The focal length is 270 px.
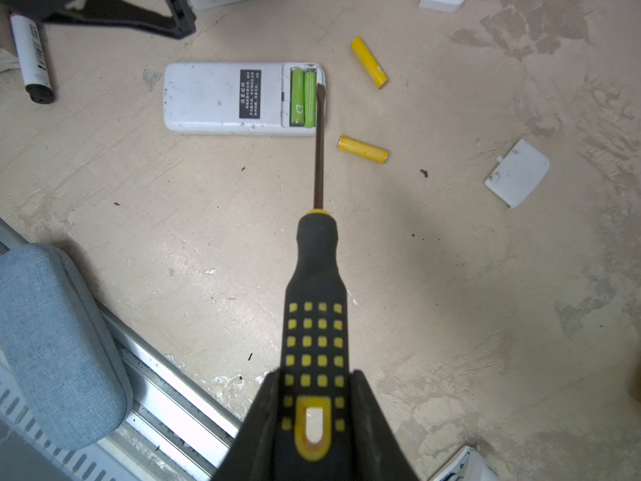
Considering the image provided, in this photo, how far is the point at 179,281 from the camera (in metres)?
0.239

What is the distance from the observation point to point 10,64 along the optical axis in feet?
0.737

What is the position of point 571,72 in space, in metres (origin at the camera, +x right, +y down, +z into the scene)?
(0.217, -0.137, 0.239)

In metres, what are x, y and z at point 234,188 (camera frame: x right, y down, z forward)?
(-0.077, -0.043, 0.238)

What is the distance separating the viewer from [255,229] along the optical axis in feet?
0.783

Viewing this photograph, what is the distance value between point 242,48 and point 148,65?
0.279 feet

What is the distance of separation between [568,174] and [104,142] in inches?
16.12

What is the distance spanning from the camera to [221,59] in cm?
23.5

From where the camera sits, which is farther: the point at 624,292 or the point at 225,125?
the point at 624,292

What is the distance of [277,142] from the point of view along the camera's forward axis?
0.237 meters

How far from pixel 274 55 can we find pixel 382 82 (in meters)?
0.097

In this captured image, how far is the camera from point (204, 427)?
0.804 feet

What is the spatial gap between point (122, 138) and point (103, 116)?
0.025 metres

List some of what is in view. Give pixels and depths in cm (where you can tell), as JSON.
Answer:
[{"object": "remote", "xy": [220, 99], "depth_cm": 21.8}, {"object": "screwdriver", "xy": [314, 292]}, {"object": "green batteries", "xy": [299, 98], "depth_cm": 21.9}]

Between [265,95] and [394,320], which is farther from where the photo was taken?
[394,320]

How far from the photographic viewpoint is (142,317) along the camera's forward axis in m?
0.239

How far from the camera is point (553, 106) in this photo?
24.0 cm
